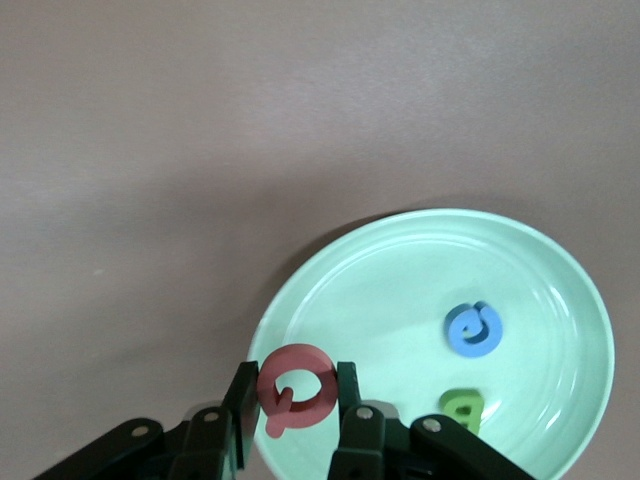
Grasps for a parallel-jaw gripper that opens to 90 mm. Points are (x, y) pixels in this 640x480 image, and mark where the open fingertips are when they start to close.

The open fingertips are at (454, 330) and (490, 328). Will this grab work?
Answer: No

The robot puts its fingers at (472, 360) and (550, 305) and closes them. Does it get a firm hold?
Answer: No

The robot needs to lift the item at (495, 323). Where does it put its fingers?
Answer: [[435, 355], [512, 300]]

